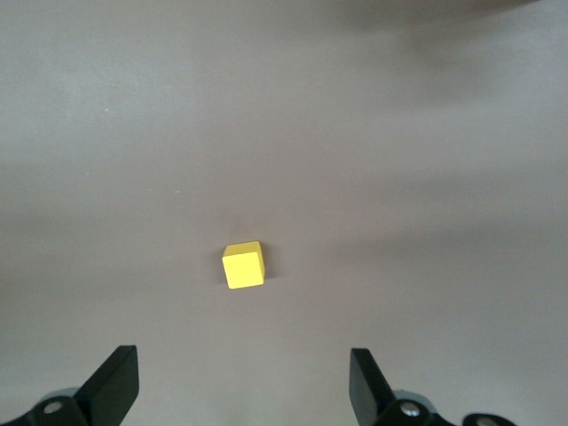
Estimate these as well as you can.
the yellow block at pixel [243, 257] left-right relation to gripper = left
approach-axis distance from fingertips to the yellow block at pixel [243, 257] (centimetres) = 32
